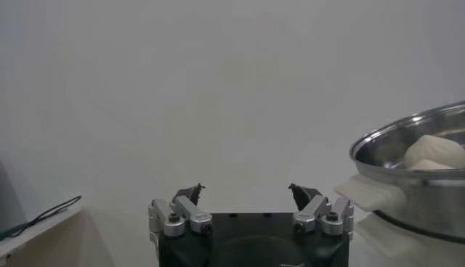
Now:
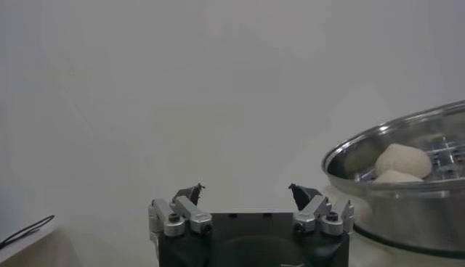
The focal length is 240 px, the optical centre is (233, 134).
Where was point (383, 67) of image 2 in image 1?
[415, 58]
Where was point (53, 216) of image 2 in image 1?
[80, 197]
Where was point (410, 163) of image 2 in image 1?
[445, 155]
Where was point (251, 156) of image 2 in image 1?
[272, 145]
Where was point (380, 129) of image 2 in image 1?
[412, 120]
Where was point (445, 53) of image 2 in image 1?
out of view
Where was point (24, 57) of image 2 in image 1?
[56, 44]
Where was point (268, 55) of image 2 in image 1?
[293, 43]
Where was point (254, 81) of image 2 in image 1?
[278, 70]
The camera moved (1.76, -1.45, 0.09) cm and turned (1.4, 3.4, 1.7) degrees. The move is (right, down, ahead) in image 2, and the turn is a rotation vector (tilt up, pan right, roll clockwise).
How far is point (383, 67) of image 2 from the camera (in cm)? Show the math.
Match in image 1: (415, 58)
Lens distortion: small
With the camera's turn undone = (415, 58) rotated by (-1.4, -3.4, -1.7) degrees = (390, 62)
Parallax in x = 390 − 383 = 7 px, too small to triangulate
Depth by eye ≈ 61.0 cm
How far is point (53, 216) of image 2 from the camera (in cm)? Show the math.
Match in image 1: (80, 197)
Lens distortion: small
With the camera's turn undone = (80, 197) rotated by (-1.4, -3.4, -1.7) degrees = (60, 211)
Parallax in x = 60 − 53 = 7 px, too small to triangulate
Depth by eye ≈ 60.2 cm
